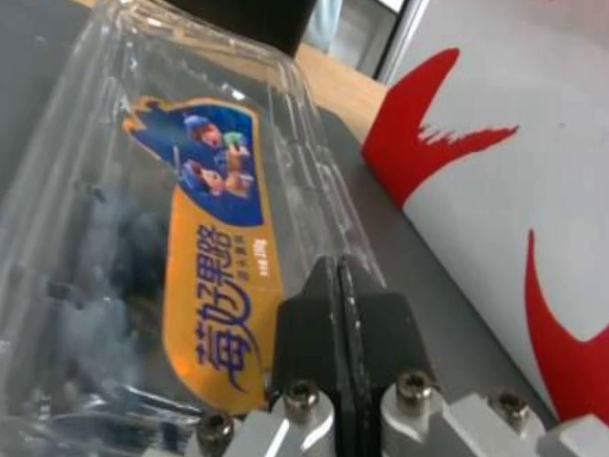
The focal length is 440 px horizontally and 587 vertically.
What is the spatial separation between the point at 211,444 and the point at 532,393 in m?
0.22

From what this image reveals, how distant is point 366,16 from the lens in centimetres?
319.3

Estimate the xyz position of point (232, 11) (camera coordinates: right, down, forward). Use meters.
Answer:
(-0.076, -0.171, 0.469)

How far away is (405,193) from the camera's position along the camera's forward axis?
13.55 inches

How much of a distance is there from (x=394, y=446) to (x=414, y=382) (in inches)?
0.49

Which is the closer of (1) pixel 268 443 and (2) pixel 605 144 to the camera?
(1) pixel 268 443

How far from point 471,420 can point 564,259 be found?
18.6cm

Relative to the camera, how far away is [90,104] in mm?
231

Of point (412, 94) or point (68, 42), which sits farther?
point (412, 94)

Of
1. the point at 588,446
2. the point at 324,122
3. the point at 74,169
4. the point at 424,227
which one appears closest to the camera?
the point at 588,446

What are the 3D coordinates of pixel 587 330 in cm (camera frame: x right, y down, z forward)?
(14.4, 3.9, 22.3)

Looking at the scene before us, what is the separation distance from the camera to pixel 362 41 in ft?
10.74

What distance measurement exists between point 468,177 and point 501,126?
0.03 m

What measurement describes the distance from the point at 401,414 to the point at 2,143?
0.552 ft

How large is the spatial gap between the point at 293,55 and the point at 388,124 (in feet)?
0.60

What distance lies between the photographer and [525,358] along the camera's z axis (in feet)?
0.83

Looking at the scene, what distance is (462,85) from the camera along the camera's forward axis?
0.30m

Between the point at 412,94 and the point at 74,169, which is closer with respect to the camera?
the point at 74,169

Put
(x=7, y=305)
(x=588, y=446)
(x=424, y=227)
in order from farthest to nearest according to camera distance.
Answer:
(x=424, y=227) → (x=7, y=305) → (x=588, y=446)

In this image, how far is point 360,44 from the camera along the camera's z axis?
10.786 ft

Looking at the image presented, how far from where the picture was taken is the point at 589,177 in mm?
227

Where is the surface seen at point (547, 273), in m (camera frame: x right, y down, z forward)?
(0.133, 0.019, 0.242)

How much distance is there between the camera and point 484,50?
0.29 meters
